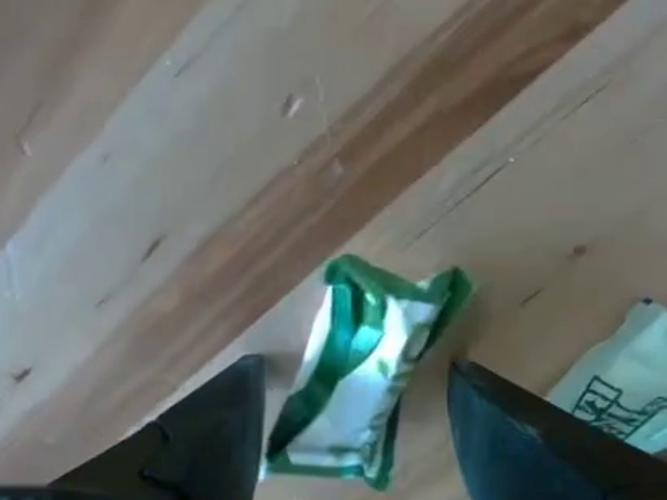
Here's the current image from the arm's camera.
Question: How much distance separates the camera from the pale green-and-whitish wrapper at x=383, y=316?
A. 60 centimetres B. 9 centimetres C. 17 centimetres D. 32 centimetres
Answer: B.

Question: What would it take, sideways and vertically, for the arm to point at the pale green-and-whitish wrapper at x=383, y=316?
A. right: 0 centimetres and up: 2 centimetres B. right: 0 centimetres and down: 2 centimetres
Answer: A.

